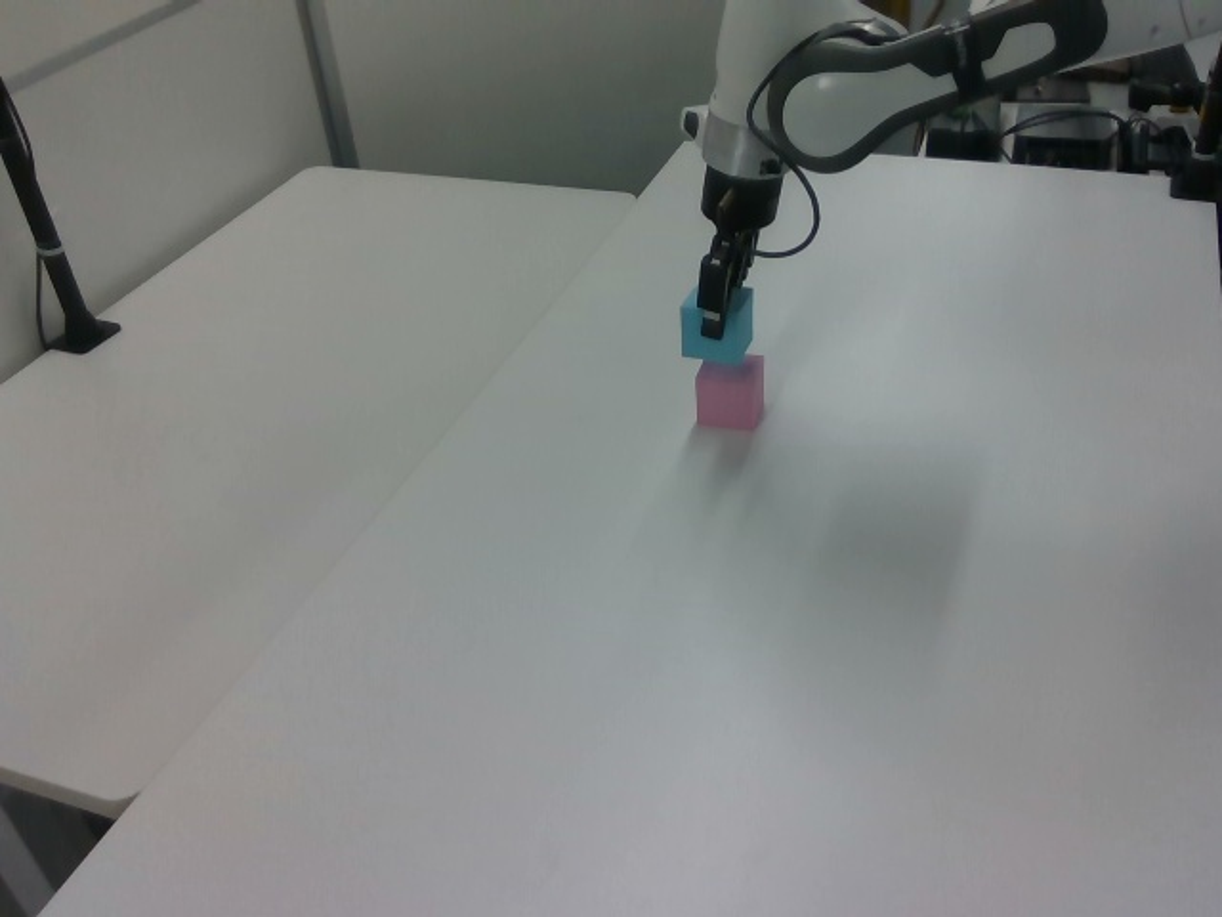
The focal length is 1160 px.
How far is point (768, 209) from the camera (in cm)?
110.7
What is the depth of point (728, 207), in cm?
110.2
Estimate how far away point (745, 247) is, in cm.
113.9
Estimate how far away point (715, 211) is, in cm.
111.3
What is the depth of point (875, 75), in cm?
90.3
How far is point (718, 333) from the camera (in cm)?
118.6
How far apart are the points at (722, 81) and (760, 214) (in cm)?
13.1
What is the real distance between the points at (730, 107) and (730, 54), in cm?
4.7
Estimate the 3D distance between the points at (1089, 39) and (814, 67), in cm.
20.1
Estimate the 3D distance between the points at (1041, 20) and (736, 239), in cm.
34.8
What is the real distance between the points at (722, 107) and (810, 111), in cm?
14.6
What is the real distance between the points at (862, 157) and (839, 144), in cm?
2.6
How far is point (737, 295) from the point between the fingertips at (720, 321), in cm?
3.5
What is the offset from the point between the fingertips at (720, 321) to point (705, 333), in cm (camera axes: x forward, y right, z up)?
-3.2, -1.9, -1.5
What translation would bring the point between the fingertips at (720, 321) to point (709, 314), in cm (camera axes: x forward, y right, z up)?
-4.8, -1.6, 0.2
